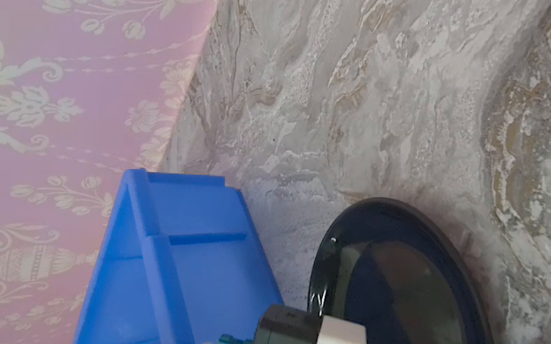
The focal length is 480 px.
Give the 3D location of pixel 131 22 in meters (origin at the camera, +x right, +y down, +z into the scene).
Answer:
(-0.150, -0.155, 0.558)

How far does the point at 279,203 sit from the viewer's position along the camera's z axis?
0.405 m

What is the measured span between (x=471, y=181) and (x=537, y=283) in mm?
57

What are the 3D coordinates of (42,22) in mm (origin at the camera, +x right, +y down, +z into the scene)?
(-226, -143, 531)

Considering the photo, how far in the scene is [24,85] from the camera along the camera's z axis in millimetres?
578

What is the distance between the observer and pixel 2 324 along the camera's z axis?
0.876 m

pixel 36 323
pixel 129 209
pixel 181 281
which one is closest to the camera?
pixel 181 281

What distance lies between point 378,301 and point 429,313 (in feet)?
0.132

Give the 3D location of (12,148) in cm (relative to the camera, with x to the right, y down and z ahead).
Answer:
(-29.6, -2.9, 63.4)

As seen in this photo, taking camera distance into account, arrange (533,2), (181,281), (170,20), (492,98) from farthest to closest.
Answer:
(170,20), (181,281), (492,98), (533,2)

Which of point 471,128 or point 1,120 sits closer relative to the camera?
point 471,128

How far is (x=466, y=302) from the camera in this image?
22.4cm

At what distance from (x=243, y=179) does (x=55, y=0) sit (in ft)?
0.830

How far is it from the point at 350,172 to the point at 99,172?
46.8 cm

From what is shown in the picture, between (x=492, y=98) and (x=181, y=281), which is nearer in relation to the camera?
(x=492, y=98)

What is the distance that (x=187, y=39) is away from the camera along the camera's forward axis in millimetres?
592

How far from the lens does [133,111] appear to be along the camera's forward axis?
64.6cm

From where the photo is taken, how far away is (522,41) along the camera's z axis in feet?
0.694

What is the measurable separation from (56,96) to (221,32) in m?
0.210

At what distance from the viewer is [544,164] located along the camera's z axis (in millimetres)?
202

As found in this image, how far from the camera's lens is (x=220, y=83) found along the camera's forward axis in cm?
51.4

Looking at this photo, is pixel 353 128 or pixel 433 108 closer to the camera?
pixel 433 108

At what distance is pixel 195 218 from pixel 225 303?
75 mm
